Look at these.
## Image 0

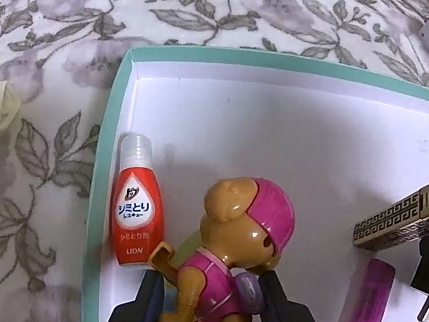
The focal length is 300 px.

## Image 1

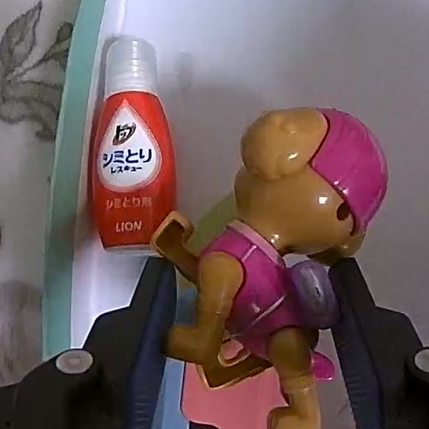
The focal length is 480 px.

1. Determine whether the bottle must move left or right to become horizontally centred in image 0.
Right.
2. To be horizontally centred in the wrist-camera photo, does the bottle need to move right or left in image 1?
Right.
